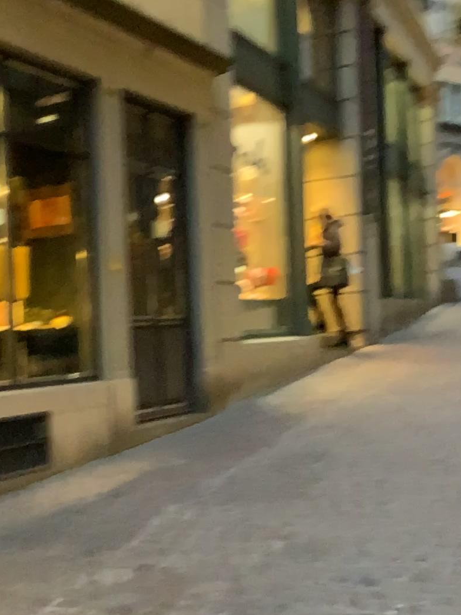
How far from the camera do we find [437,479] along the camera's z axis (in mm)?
4818

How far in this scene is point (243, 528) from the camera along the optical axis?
4239mm

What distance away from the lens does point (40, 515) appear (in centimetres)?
454

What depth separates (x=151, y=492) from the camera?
192 inches

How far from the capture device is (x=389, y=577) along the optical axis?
140 inches
